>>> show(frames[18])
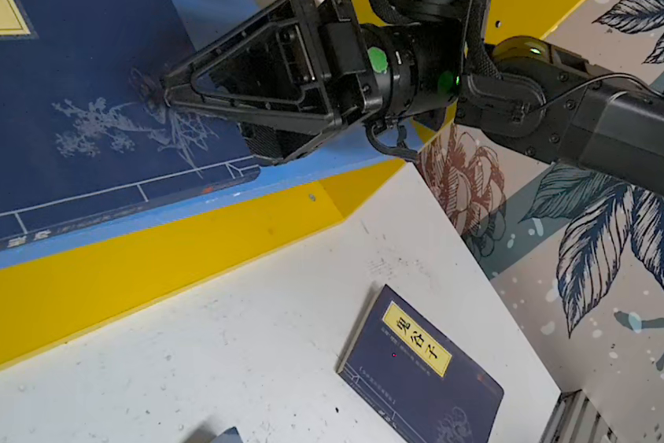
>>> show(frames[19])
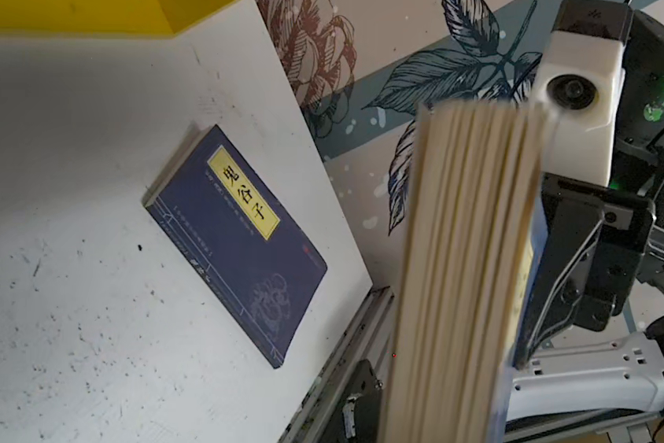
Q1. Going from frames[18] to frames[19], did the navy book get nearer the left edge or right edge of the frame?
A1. left edge

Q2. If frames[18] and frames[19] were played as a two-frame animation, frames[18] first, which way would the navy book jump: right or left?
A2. left

